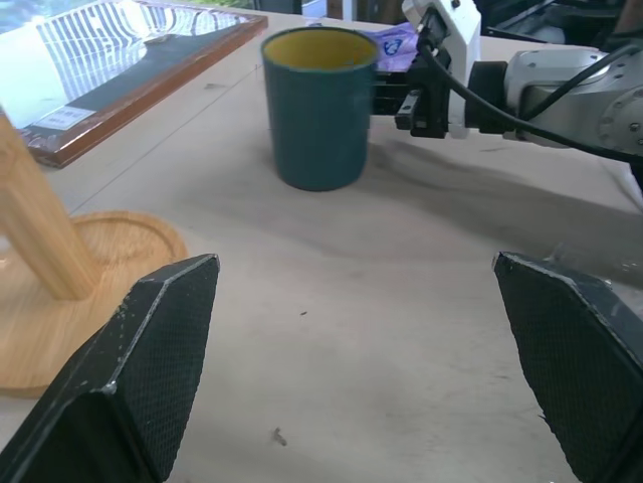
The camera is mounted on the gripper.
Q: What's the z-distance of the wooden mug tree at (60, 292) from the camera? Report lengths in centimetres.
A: About 21.5 cm
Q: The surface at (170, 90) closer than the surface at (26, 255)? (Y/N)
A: N
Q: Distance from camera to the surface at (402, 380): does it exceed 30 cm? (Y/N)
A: N
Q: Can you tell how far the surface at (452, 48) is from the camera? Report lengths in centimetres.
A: About 25.5 cm
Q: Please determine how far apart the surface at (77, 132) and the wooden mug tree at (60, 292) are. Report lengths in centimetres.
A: About 20.0 cm
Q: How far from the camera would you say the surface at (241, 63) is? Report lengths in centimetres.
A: About 49.4 cm
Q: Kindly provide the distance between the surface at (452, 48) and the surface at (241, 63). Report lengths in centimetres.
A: About 31.8 cm
